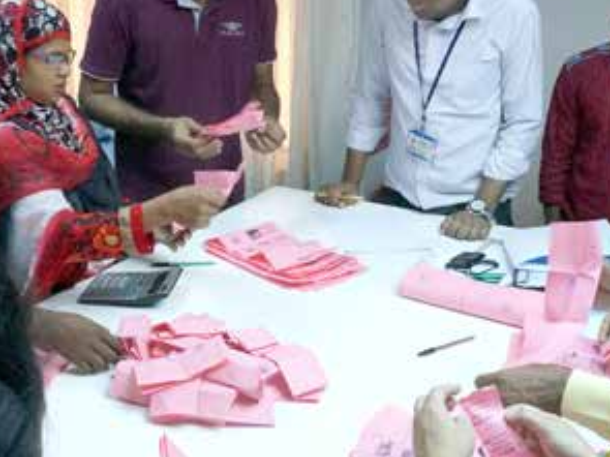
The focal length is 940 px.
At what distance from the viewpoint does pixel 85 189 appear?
2425 mm

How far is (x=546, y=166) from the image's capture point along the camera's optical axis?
11.1 feet

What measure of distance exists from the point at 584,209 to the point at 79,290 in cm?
191

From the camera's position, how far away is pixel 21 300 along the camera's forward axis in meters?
0.88

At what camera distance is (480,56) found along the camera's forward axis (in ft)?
10.4

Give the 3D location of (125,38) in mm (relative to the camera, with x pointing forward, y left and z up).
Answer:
(3074, 593, 625)

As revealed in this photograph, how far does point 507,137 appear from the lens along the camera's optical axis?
3.23 meters

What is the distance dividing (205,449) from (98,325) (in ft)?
1.38

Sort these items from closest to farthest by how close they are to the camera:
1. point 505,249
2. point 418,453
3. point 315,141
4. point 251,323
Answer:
1. point 418,453
2. point 251,323
3. point 505,249
4. point 315,141

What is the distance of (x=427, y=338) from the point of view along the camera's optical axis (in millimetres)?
2085

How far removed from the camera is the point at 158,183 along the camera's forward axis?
3151mm

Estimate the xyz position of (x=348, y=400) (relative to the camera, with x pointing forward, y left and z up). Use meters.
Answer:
(1.79, -0.08, -0.33)

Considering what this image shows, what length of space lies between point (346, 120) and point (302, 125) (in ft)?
0.91

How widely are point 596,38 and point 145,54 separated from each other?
7.54 feet

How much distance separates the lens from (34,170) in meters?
2.23

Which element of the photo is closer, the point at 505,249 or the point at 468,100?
the point at 505,249

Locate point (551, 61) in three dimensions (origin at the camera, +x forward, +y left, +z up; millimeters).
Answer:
(4559, -1141, 780)

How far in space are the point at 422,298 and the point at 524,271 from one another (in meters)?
0.31

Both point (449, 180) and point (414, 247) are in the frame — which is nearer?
point (414, 247)

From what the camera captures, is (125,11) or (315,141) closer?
(125,11)

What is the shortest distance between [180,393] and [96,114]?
158 cm

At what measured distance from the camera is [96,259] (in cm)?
230

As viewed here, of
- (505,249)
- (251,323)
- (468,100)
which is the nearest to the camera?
(251,323)
